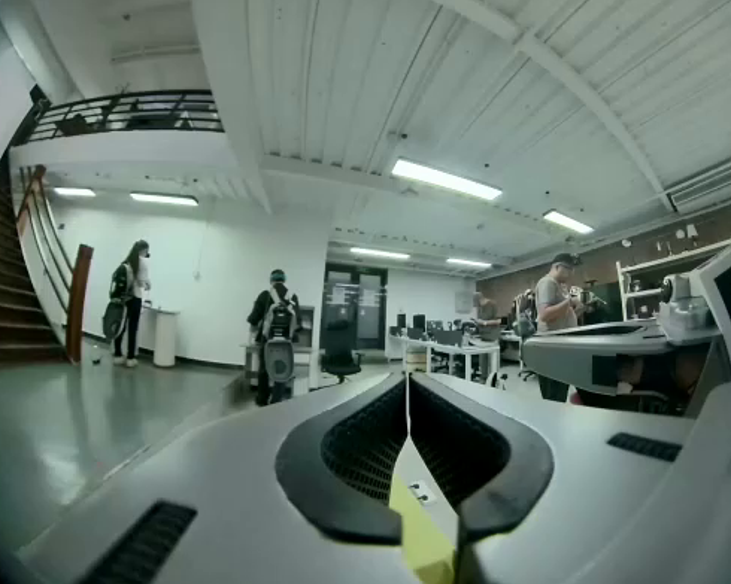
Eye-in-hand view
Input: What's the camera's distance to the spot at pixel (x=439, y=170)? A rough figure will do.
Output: 177 cm
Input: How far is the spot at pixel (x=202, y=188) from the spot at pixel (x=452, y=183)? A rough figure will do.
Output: 375 cm
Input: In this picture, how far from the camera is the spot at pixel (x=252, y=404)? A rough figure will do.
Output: 267 cm
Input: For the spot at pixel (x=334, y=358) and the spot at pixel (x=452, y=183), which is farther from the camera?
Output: the spot at pixel (x=334, y=358)
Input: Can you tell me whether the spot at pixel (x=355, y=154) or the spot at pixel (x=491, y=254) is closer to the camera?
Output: the spot at pixel (x=355, y=154)
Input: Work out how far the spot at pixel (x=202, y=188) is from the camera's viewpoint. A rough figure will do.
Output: 311 cm
